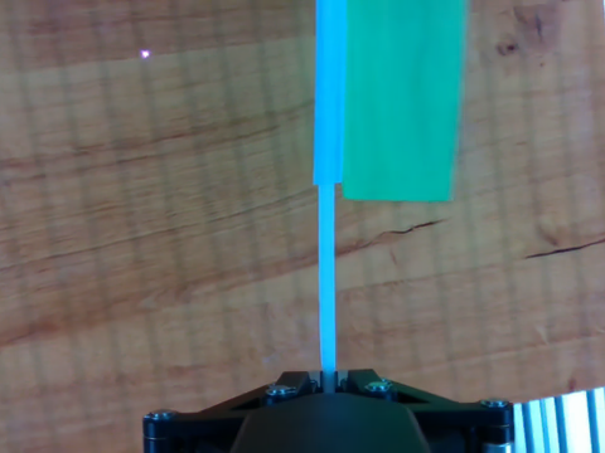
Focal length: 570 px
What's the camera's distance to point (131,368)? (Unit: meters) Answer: approx. 0.621 meters
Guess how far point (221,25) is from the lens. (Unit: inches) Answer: approx. 23.5 inches
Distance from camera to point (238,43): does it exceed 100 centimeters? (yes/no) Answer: no
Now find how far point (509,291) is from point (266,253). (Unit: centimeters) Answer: approx. 27.9 centimeters
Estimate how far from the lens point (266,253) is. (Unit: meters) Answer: approx. 0.619 meters
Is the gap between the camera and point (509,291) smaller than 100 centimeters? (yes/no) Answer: yes
